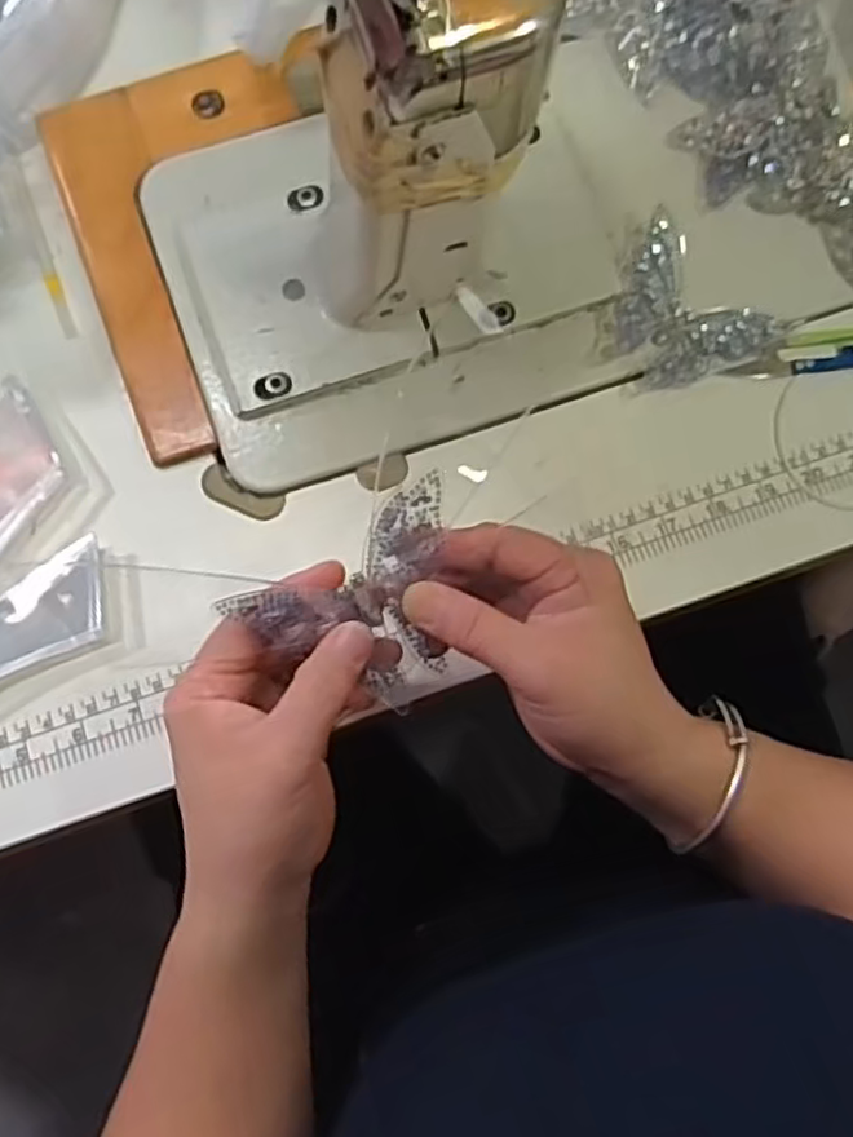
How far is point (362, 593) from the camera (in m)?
0.328
